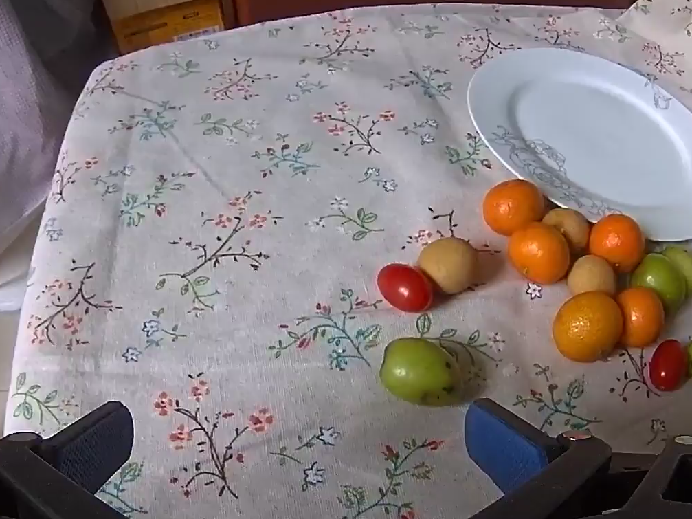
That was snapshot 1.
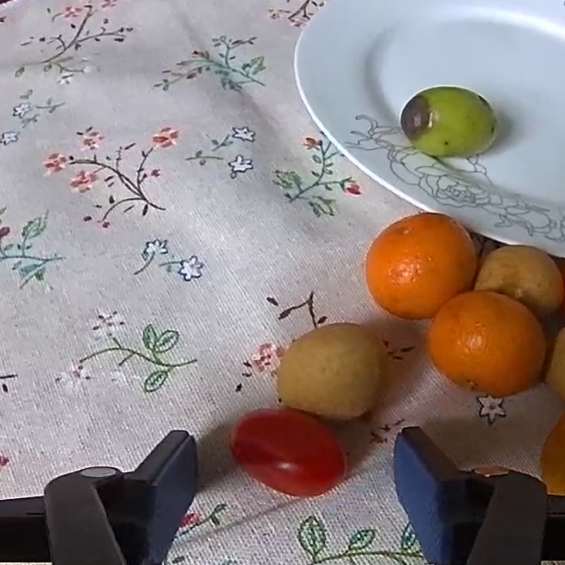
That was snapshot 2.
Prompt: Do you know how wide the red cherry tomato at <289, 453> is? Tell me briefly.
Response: 29 millimeters

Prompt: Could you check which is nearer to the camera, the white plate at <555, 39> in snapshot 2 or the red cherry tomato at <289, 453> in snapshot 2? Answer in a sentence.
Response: The red cherry tomato is the nearer one.

